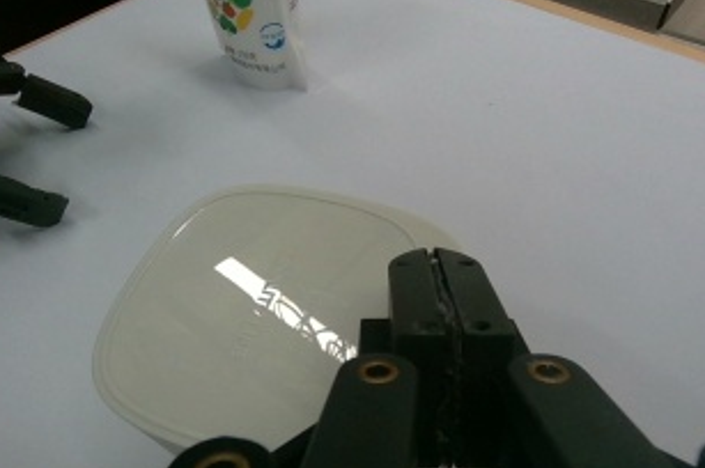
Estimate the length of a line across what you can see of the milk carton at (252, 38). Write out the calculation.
True span ≈ 5.6 cm
Edges: (220, 42), (297, 34)
Span in the image = √((297 - 220)² + (42 - 34)²) = 77 px
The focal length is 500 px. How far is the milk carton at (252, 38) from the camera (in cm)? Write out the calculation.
Depth = focal length · true span / span in the image = 500 · 5.6 / 77 = 36.4 cm
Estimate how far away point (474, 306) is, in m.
0.088
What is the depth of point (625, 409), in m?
0.215
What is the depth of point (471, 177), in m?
0.300
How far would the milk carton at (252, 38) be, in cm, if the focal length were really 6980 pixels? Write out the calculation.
Depth = focal length · true span / span in the image = 6980 · 5.6 / 77 = 507.6 cm
